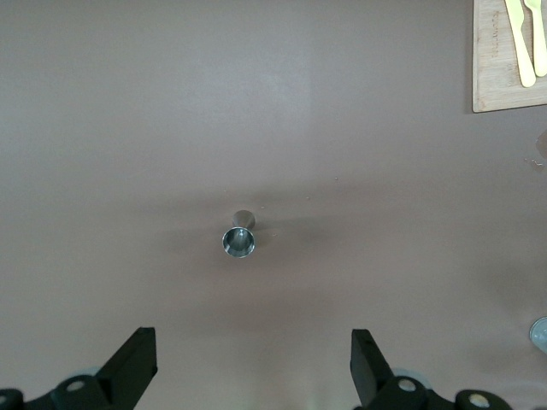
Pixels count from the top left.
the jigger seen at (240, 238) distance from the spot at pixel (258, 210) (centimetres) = 6.0
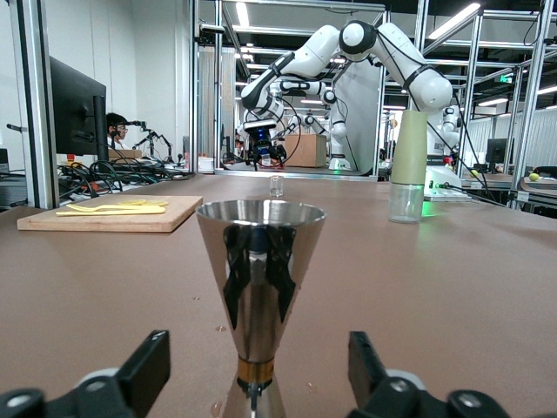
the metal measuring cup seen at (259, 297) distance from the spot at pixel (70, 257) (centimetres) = 39.1
